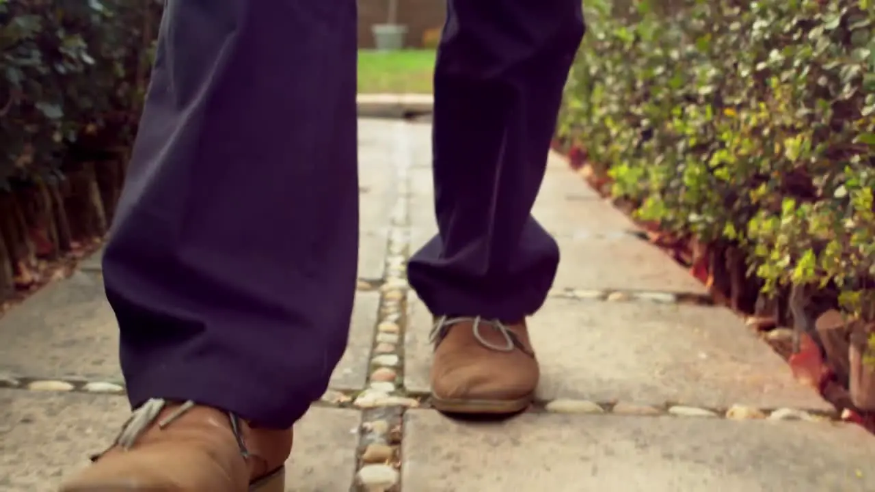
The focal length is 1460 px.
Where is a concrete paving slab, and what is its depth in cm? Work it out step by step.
Position in the image: (639, 355)
Endpoints: (408, 335), (828, 404)
Size in pixels = √((828 - 408)² + (404 - 335)²) = 426 px
Real size ≈ 43.8 cm
Distance from the camera = focal length · real size / size in pixels = 1460 · 43.8 / 426 = 150.1 cm
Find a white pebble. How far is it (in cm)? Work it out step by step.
Position in the image: (573, 406)
Endpoints: (544, 406), (603, 408)
Size in pixels = √((603 - 544)² + (408 - 406)²) = 59 px
Real size ≈ 5.6 cm
Distance from the camera = focal length · real size / size in pixels = 1460 · 5.6 / 59 = 138.6 cm
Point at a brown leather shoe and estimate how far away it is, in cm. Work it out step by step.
Position in the image: (187, 454)
Endpoints: (61, 486), (290, 448)
Size in pixels = √((290 - 61)² + (486 - 448)²) = 232 px
Real size ≈ 16.5 cm
Distance from the camera = focal length · real size / size in pixels = 1460 · 16.5 / 232 = 103.8 cm
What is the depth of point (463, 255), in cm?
136.3
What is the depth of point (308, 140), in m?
1.08
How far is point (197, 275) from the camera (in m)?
1.05
